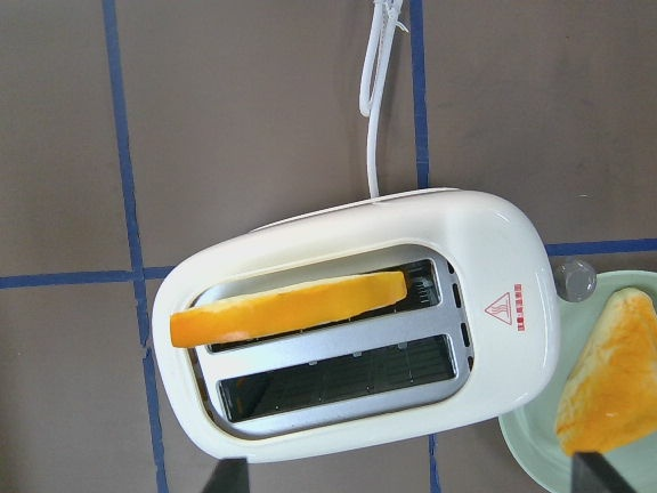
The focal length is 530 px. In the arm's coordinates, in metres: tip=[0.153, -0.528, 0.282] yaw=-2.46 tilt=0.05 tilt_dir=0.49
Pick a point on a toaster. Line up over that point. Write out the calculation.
Toaster: at (447, 358)
Going straight down, the gripper lands at: (402, 345)
Offset right in the picture ≈ 0.025 m
Offset up in the picture ≈ -0.002 m
Picture right, in the arm's axes = (cos(yaw), sin(yaw)) = (cos(-2.46), sin(-2.46)) = (-0.777, -0.630)
Picture up, in the arm's axes = (-sin(yaw), cos(yaw)) = (0.630, -0.777)
Move = offset right × picture right + offset up × picture up = 0.025 × (-0.777, -0.630) + (-0.002) × (0.630, -0.777) = (-0.021, -0.014) m
New position = tip + move = (0.153, -0.528) + (-0.021, -0.014) = (0.132, -0.542) m
Length of the move = √((-0.021)² + (-0.014)²) = 0.025 m
Lined up before the move (within 0.02 m)? 0.025 ≥ 0.02, so no
